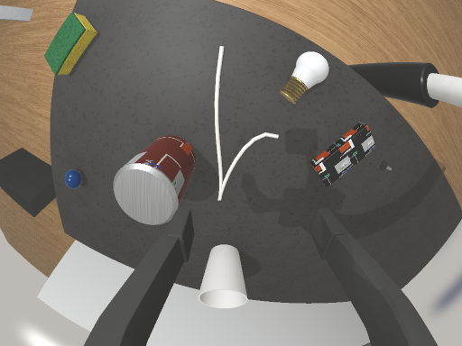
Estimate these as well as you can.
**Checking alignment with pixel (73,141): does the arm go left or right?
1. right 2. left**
2

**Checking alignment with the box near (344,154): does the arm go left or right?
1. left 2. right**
2

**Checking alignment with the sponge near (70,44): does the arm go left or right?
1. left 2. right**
1

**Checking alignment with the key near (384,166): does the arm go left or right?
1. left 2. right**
2

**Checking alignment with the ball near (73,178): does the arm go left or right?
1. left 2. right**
1

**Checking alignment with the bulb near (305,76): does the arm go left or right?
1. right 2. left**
1

